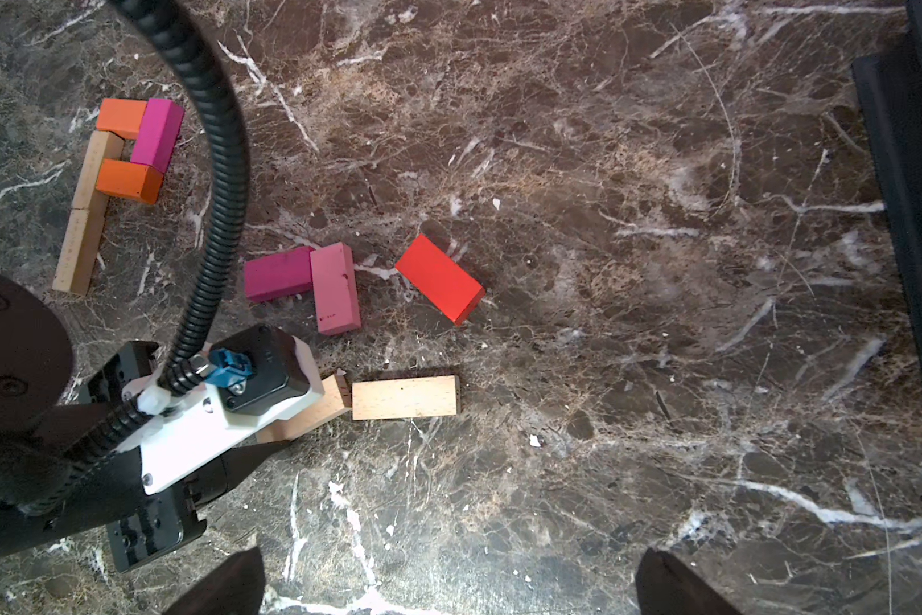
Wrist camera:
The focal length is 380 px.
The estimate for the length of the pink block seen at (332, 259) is 6.4 centimetres.
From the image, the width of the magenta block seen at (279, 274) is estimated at 3.3 centimetres.
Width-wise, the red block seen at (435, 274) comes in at 2.9 centimetres.
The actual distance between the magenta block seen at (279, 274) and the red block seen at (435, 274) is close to 12.7 centimetres.
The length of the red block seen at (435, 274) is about 6.3 centimetres.
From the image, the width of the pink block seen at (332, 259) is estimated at 3.2 centimetres.
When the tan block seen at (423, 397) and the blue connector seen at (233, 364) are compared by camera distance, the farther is the tan block.
